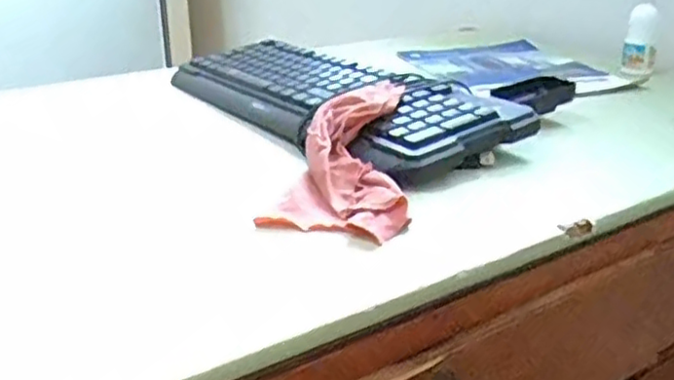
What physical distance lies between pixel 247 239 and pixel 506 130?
0.236 meters

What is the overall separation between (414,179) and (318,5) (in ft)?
4.304

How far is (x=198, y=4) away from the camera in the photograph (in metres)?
2.023

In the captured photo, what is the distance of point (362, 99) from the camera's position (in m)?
0.601

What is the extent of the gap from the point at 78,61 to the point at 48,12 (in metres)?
0.143

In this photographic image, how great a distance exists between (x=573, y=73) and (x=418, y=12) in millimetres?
701

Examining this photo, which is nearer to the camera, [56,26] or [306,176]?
[306,176]

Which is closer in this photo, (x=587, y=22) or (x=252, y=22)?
(x=587, y=22)

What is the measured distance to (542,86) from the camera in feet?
2.368

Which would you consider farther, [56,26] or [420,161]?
[56,26]

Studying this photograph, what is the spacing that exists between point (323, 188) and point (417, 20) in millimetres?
1130

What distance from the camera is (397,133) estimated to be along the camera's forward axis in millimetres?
564

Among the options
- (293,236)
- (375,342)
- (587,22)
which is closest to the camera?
(375,342)

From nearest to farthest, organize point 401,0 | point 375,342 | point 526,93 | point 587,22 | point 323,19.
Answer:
point 375,342, point 526,93, point 587,22, point 401,0, point 323,19

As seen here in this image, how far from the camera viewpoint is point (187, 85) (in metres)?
0.793

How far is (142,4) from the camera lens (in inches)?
72.53

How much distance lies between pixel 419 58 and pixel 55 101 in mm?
483

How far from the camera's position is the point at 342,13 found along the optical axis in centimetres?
173.9

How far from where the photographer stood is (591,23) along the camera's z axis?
3.967 ft

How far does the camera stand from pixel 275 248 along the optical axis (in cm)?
45.9

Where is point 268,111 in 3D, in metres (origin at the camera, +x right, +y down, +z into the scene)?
(-0.066, -0.076, 0.673)

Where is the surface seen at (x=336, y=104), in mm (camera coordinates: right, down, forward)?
(0, -73, 596)

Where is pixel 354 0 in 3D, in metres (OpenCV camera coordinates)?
(0.041, -0.459, 1.688)
